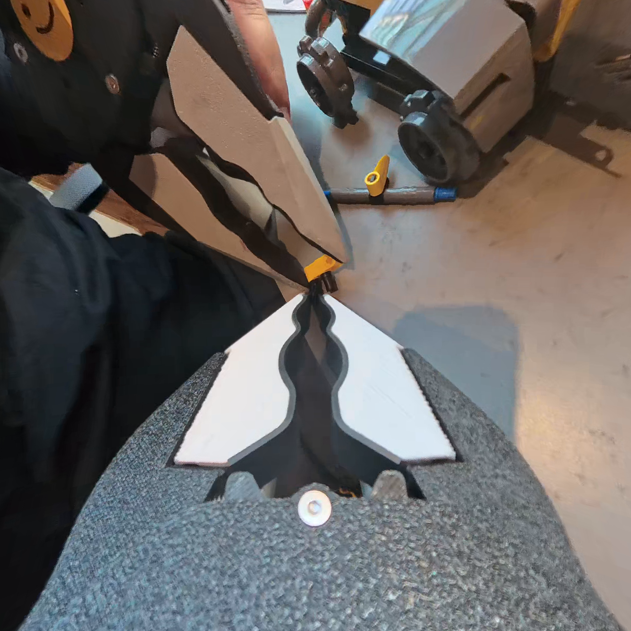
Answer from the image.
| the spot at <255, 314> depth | 12.1 in |
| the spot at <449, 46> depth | 3.3 in |
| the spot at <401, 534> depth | 1.8 in |
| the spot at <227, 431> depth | 2.7 in |
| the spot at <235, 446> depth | 2.6 in |
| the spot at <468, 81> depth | 3.2 in |
